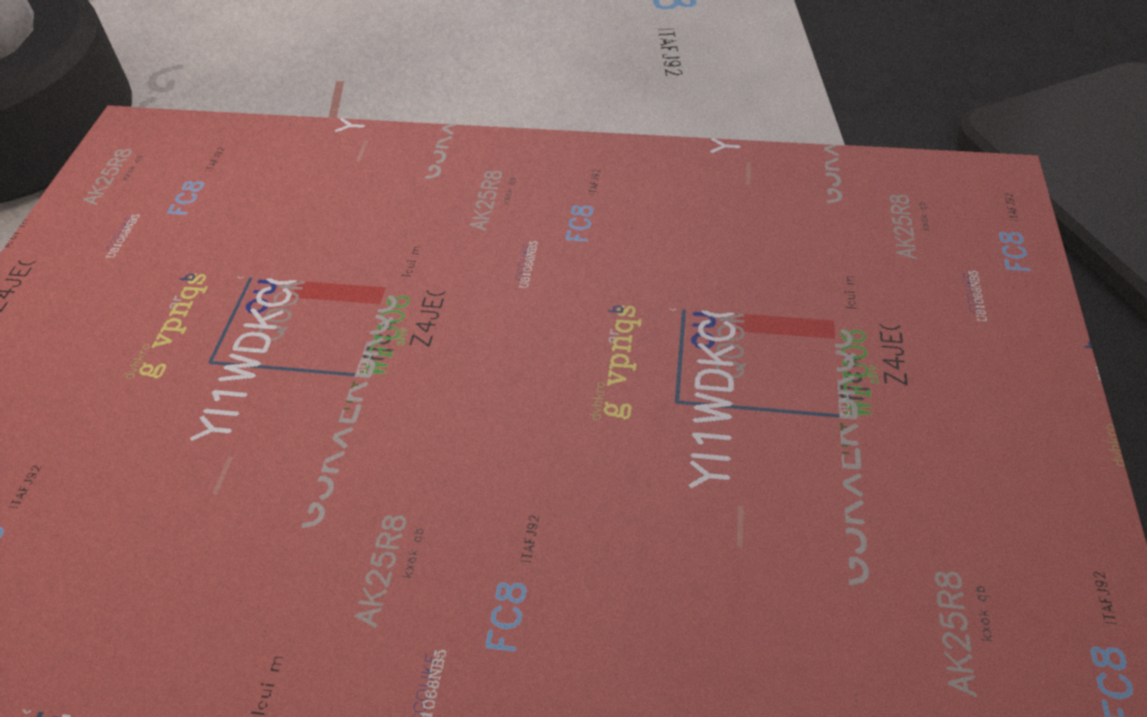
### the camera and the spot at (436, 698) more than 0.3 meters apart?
No.

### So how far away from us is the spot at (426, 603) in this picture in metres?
0.162 meters.

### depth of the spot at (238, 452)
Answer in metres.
0.184 meters.

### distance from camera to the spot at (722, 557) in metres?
0.166 meters.

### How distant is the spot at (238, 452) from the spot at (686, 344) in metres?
0.093 meters.

